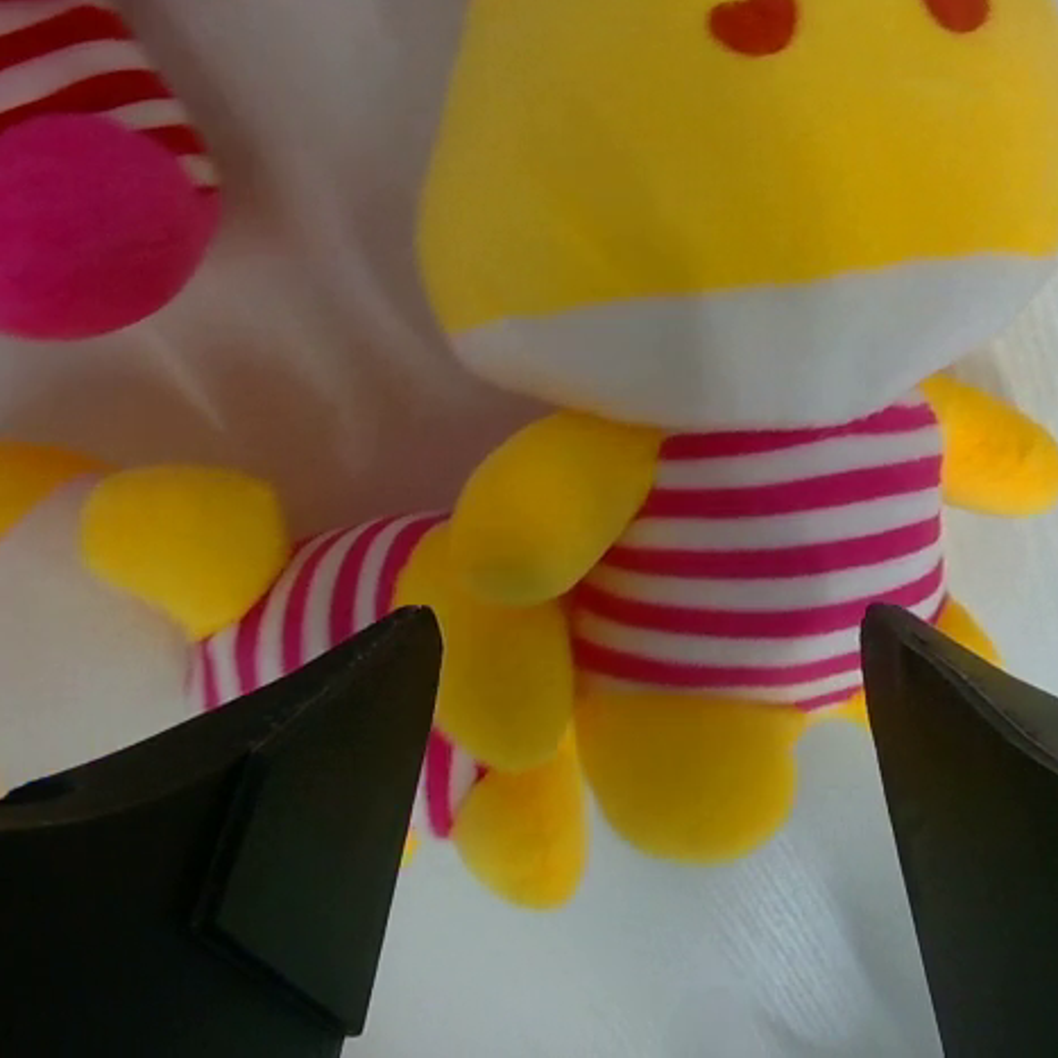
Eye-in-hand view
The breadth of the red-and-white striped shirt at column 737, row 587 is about seven centimetres.
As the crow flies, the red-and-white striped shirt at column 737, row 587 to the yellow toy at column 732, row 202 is seven centimetres.
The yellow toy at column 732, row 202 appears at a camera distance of thirteen centimetres.
